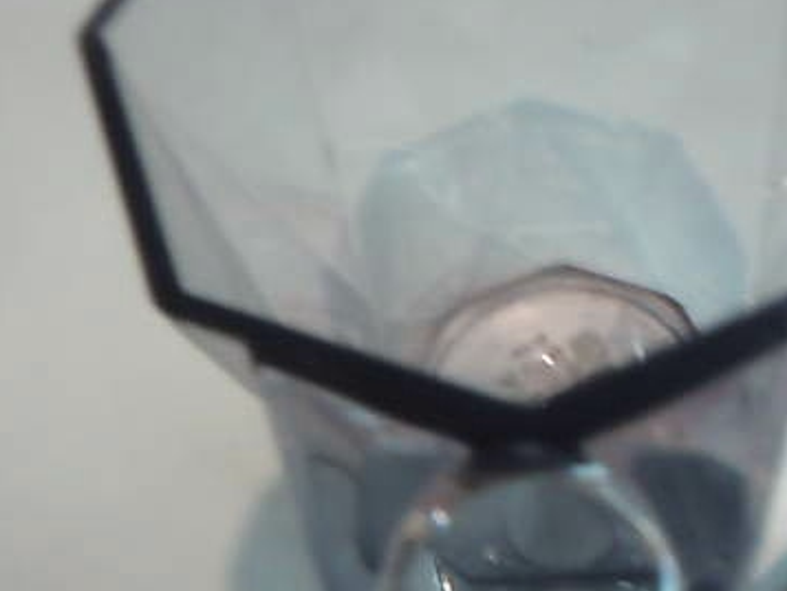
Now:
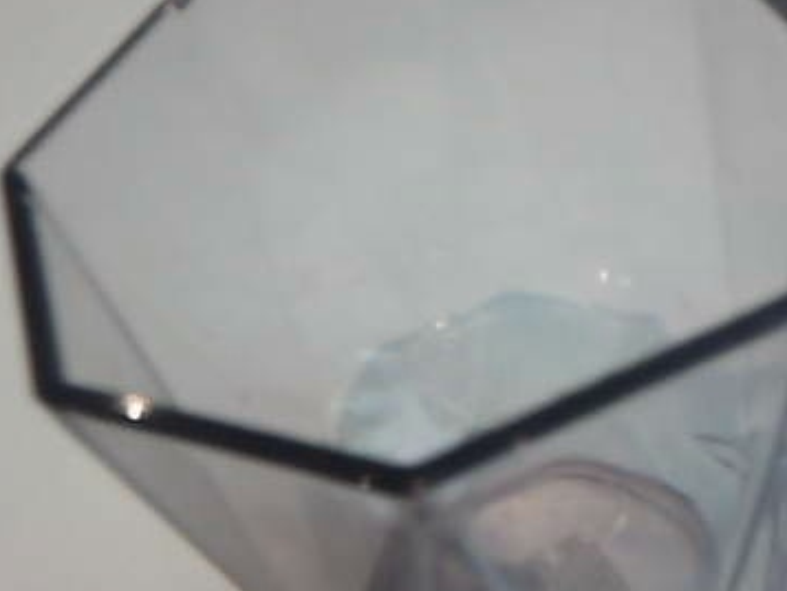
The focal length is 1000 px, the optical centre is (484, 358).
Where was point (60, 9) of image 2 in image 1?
out of view
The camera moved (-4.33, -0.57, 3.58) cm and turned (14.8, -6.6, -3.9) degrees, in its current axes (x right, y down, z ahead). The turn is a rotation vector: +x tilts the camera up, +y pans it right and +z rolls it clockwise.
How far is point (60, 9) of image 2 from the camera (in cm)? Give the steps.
Match in image 1: out of view, so can't triangulate
Estimated depth: about 34.6 cm
